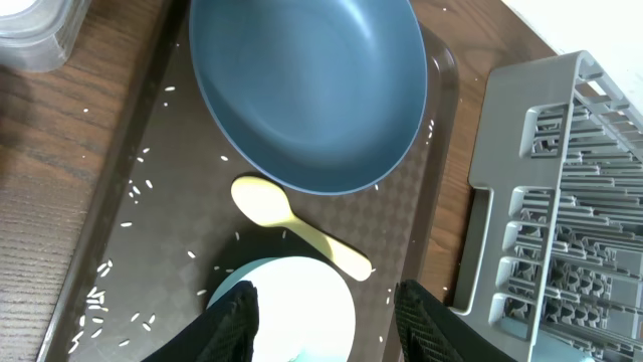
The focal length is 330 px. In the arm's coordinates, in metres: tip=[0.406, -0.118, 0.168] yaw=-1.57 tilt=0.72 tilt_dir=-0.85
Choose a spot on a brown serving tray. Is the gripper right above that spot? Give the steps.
Brown serving tray: pixel (184, 215)
Going straight down, the gripper lands at: (194, 224)
Error right in the image ≈ -0.006 m
Error up in the image ≈ 0.007 m
Image right, in the arm's axes = (cos(yaw), sin(yaw)) = (cos(-1.57), sin(-1.57)) = (0.001, -1.000)
Image up, in the arm's axes = (-sin(yaw), cos(yaw)) = (1.000, 0.001)
Move = error right * image right + error up * image up = -0.006 * (0.001, -1.000) + 0.007 * (1.000, 0.001) = (0.007, 0.006) m
New position = tip + move = (0.406, -0.118) + (0.007, 0.006) = (0.413, -0.112) m
Length of the move = sqrt(0.007^2 + 0.006^2) = 0.009 m
Lined up (within 0.02 m)? 0.009 < 0.02, so yes
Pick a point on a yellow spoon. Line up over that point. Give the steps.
Yellow spoon: pixel (259, 197)
Going straight down, the gripper lands at: (194, 224)
Error right in the image ≈ 0.048 m
Error up in the image ≈ 0.019 m
Image right, in the arm's axes = (cos(yaw), sin(yaw)) = (cos(-1.57), sin(-1.57)) = (0.001, -1.000)
Image up, in the arm's axes = (-sin(yaw), cos(yaw)) = (1.000, 0.001)
Move = error right * image right + error up * image up = 0.048 * (0.001, -1.000) + 0.019 * (1.000, 0.001) = (0.019, -0.048) m
New position = tip + move = (0.406, -0.118) + (0.019, -0.048) = (0.425, -0.166) m
Length of the move = sqrt(0.019^2 + (-0.048)^2) = 0.052 m
Lined up already (within 0.02 m)? 0.052 >= 0.02, so no
